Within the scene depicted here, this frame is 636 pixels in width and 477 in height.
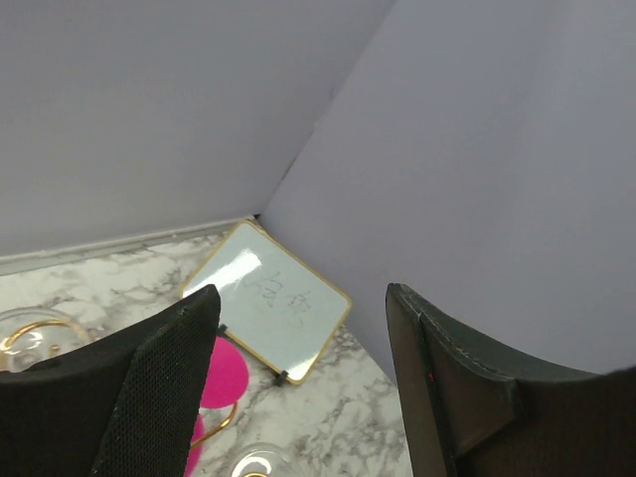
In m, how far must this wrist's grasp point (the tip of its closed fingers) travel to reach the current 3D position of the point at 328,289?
0.685

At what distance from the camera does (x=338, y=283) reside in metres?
1.044

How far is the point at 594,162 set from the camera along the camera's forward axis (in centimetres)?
67.8

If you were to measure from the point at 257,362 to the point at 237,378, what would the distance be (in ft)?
1.478

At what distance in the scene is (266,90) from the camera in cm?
76.2

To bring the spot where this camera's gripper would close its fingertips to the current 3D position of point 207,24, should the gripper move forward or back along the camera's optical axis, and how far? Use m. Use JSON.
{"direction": "forward", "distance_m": 0.417}

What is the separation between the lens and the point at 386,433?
32.17 inches

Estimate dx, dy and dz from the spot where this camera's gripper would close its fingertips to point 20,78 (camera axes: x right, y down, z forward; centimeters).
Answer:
(-35.0, -21.5, 30.8)

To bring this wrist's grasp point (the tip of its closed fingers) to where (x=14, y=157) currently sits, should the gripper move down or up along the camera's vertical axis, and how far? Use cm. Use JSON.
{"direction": "up", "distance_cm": 13.6}

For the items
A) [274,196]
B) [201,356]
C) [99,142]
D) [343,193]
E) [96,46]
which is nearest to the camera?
[201,356]

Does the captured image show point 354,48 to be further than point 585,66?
Yes

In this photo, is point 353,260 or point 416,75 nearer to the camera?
point 416,75

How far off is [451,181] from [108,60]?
650mm

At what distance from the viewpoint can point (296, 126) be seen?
3.054ft

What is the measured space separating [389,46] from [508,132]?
0.318 metres

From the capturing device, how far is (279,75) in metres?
0.753

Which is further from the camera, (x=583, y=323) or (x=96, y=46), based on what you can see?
(x=583, y=323)

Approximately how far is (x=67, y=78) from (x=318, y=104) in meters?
0.548

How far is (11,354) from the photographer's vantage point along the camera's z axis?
0.240m

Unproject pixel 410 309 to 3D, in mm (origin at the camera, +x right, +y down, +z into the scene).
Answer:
(26, 19, 113)

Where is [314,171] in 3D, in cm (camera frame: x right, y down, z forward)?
(-1.9, -18.9, 102.0)

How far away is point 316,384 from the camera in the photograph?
807mm

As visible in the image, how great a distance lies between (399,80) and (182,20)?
48.0 cm

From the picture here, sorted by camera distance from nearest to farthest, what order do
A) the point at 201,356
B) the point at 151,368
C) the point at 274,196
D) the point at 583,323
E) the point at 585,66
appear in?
the point at 151,368 < the point at 201,356 < the point at 585,66 < the point at 583,323 < the point at 274,196

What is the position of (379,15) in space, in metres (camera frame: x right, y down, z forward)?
(0.121, -0.481, 0.813)

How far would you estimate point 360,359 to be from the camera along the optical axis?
0.937m

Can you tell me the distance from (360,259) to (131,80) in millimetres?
635
